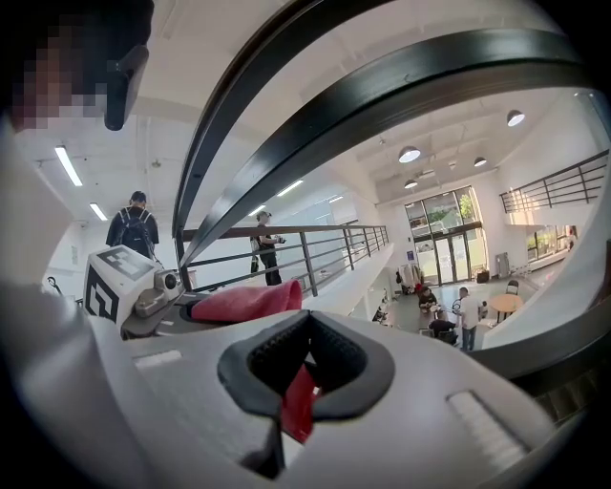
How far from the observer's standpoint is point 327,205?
4925 millimetres

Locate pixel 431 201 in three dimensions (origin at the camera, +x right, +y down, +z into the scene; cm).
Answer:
(541.2, -182.5, 524.0)

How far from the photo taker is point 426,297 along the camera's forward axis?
137.44 inches

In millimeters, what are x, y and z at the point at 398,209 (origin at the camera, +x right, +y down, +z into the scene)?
(4105, -1493, 6036)

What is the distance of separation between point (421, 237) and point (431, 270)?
1.645 metres

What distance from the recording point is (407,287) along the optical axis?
5.797 metres

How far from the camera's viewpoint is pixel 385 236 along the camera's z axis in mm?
6121

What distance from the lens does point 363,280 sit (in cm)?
237.1

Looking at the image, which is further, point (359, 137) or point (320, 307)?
point (320, 307)

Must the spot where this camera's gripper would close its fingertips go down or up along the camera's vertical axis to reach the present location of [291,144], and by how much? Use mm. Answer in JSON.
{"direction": "up", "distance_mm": 122}

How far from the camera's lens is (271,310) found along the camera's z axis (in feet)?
0.424

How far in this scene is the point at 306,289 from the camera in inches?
60.95

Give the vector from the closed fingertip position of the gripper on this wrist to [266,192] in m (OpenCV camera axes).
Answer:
(-0.036, -0.101, 0.027)

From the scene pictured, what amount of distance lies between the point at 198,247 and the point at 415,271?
7.407 m

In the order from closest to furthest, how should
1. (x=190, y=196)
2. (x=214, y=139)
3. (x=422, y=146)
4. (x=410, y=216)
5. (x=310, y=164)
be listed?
(x=310, y=164)
(x=214, y=139)
(x=190, y=196)
(x=422, y=146)
(x=410, y=216)

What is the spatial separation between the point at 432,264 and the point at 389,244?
2.460m

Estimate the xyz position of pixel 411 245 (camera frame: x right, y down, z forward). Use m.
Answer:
(4.663, 0.197, 5.835)

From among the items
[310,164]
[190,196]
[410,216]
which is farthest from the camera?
[410,216]

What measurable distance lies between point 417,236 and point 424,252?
81.6 cm

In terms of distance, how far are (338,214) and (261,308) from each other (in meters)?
4.863

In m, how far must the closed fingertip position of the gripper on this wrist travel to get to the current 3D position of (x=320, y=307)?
1.401

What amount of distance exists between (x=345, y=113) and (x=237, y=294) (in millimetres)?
180

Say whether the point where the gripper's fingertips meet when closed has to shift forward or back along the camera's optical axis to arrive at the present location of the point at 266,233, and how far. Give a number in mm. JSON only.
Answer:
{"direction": "forward", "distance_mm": 1174}

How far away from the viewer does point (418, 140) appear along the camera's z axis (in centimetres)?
324.4

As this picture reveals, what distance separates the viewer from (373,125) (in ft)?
0.239

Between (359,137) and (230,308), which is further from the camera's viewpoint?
(230,308)

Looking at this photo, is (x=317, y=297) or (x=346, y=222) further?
(x=346, y=222)
